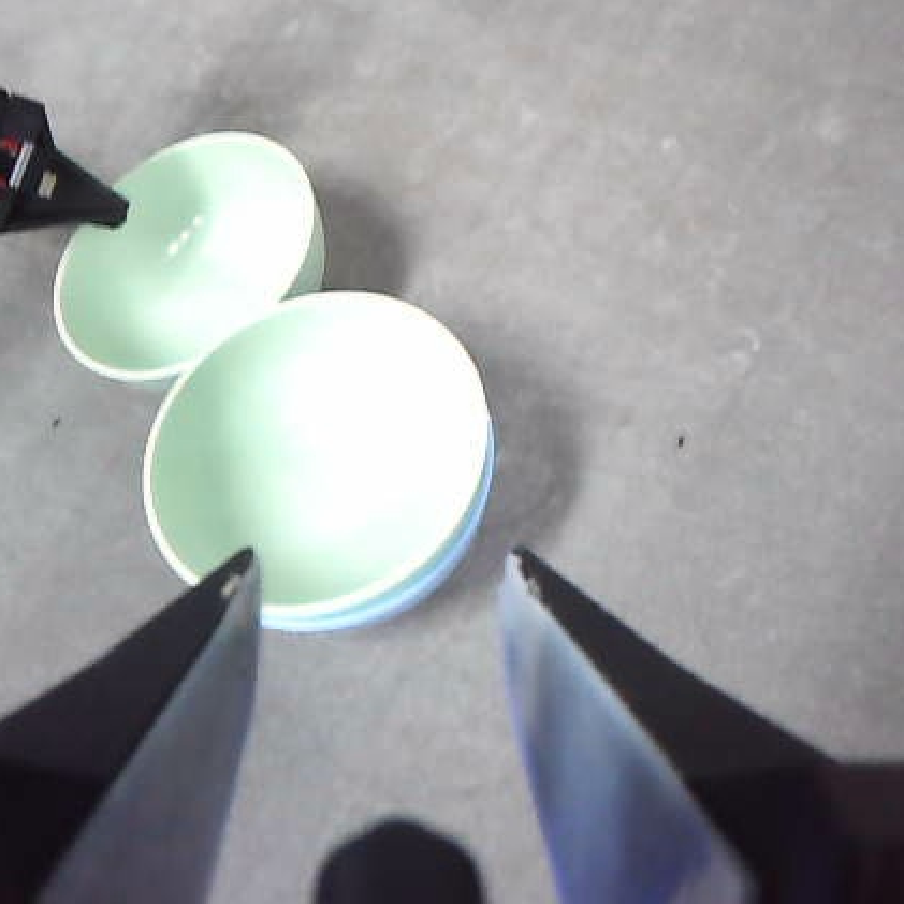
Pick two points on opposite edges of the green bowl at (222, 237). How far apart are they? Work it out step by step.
Physical size ~ 13.5 cm
Edge pixels: (58, 331), (306, 177)
Size in pixels = sqrt((306 - 58)**2 + (331 - 177)**2) = 292 px
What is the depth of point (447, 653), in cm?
38.2
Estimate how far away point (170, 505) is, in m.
0.379
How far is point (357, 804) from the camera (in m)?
0.363
